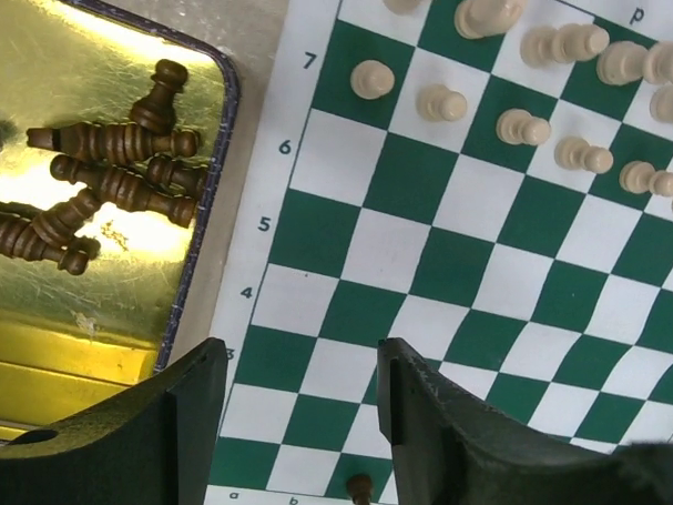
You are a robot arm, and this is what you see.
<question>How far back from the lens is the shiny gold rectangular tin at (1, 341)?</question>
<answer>22.6cm</answer>
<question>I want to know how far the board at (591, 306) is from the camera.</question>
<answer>26.9cm</answer>
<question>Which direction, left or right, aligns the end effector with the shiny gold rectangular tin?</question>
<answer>left</answer>
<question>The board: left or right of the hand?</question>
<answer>right</answer>
